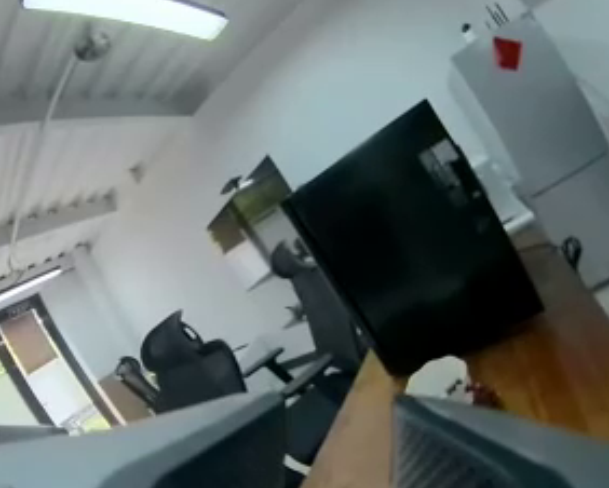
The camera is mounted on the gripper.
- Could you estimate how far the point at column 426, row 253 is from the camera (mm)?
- The point at column 426, row 253 sits 584 mm from the camera.
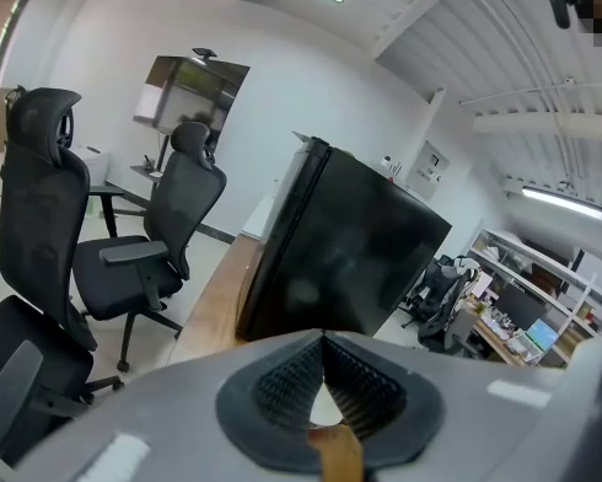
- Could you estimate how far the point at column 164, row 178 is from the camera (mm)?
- The point at column 164, row 178 sits 887 mm from the camera.
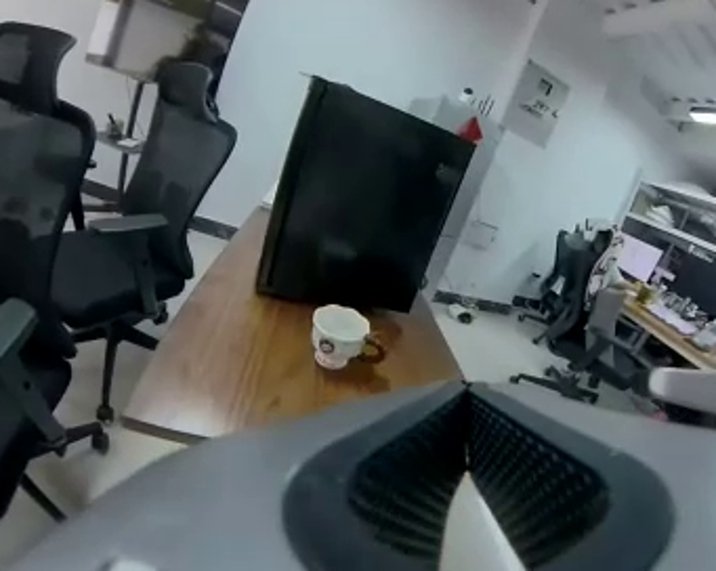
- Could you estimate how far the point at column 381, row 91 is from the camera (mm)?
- The point at column 381, row 91 sits 1995 mm from the camera.
